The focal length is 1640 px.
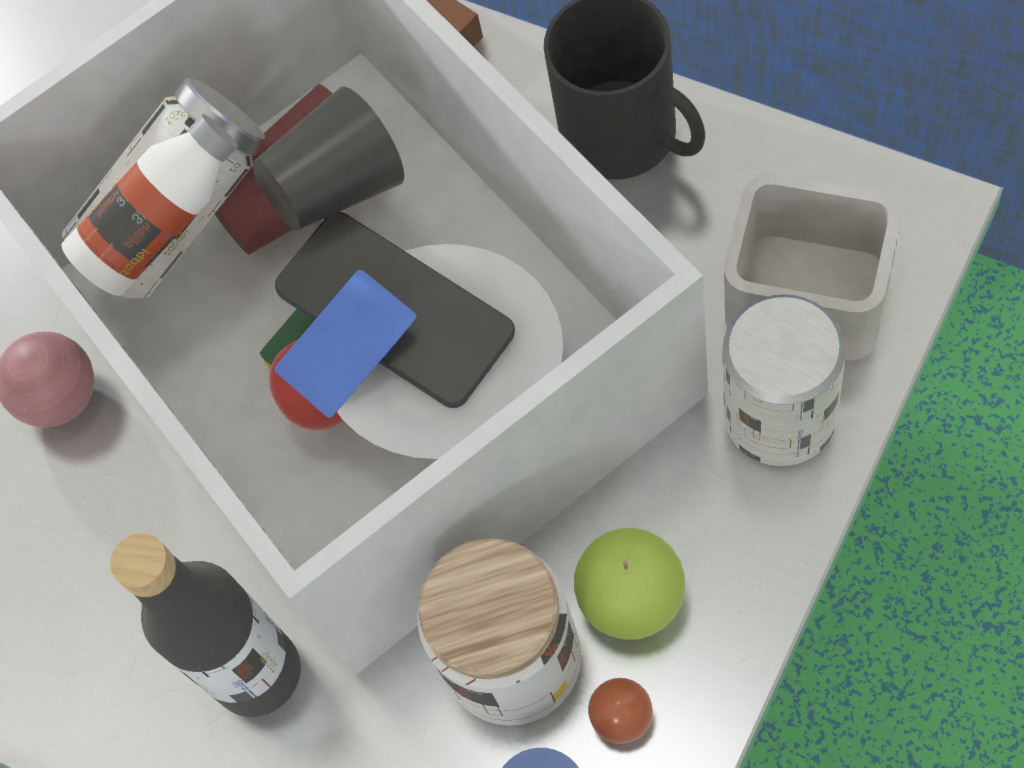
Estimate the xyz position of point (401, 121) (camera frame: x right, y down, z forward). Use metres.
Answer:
(-0.083, -0.196, 1.228)

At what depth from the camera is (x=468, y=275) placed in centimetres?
108.8

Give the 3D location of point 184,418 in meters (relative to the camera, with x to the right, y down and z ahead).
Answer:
(-0.229, 0.024, 1.148)

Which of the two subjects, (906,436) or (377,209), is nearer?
(377,209)

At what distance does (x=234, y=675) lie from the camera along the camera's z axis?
3.194 ft

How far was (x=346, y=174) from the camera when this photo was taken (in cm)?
105.5

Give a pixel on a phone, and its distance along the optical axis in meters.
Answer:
(441, 307), 1.067 meters

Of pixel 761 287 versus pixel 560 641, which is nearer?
pixel 560 641

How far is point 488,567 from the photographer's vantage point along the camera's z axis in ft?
3.119

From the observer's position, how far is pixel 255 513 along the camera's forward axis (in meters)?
1.112

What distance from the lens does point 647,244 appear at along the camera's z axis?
969mm

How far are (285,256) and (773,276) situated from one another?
35.0cm

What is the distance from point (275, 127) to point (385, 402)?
233 millimetres

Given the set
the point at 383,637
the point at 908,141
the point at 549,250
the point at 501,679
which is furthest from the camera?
the point at 908,141

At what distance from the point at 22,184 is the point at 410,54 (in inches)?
11.01

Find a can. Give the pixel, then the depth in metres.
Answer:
(782, 379), 0.987 metres

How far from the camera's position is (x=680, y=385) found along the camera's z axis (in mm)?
1063

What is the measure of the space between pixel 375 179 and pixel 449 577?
0.276 m

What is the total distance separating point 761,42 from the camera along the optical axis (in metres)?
1.697
